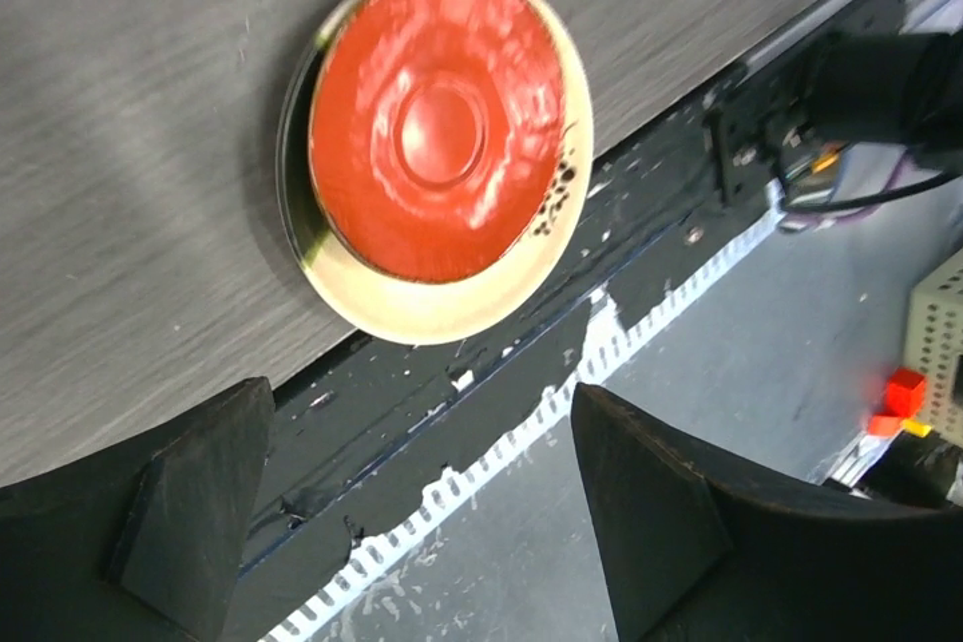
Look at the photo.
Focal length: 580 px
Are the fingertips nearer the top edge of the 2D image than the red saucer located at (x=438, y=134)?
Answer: no
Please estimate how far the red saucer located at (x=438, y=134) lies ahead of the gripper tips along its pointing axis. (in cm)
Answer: ~12.4 centimetres
